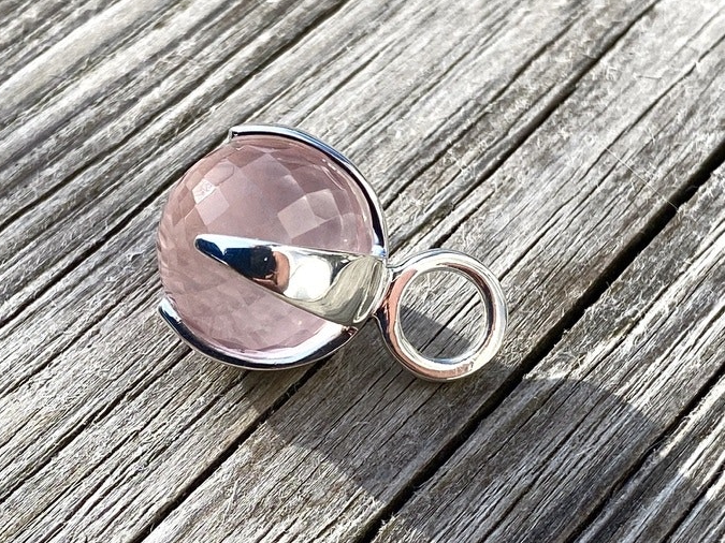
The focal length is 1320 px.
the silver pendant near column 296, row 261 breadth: 1.5 cm
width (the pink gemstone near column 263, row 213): 1.5 cm
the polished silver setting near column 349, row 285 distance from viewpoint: 8.5 cm
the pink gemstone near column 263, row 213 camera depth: 8.5 cm
